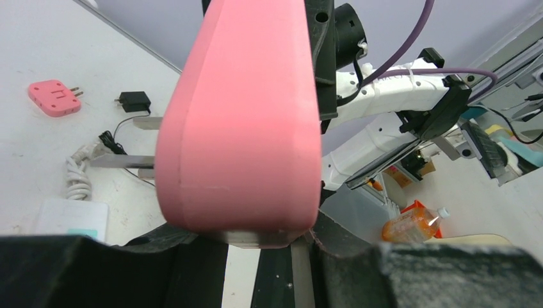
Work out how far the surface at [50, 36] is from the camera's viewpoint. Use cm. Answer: approximately 55.2cm
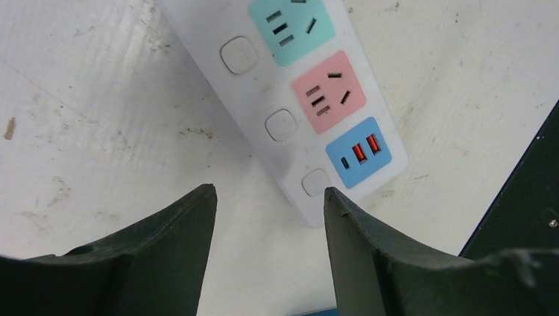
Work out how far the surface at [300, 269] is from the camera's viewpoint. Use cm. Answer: approximately 24.8cm
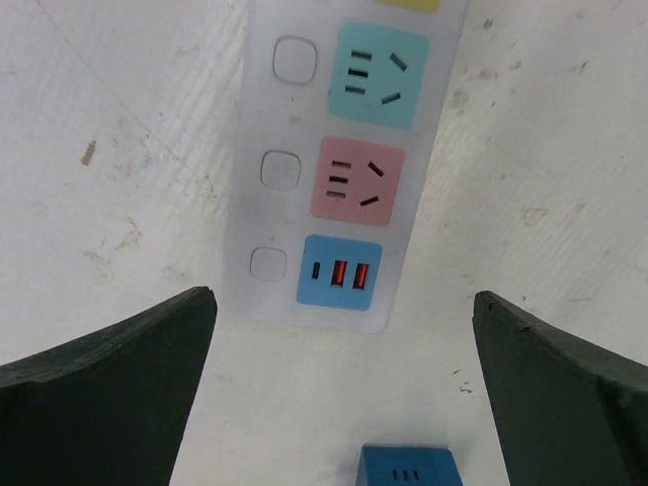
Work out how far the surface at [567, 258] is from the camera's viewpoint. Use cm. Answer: approximately 22.9cm
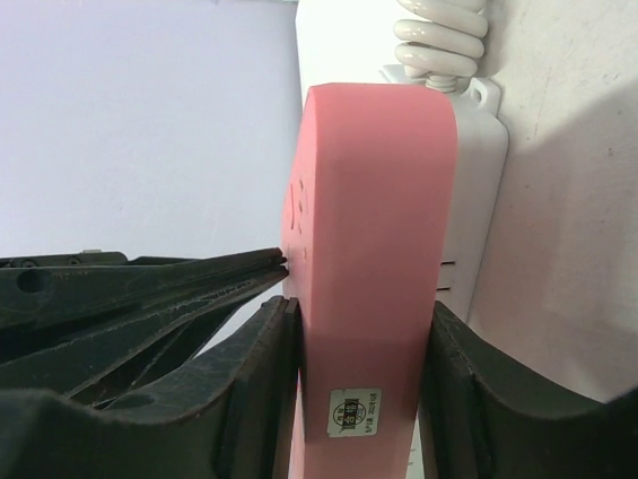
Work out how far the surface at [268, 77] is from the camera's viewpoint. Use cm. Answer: approximately 81.0cm
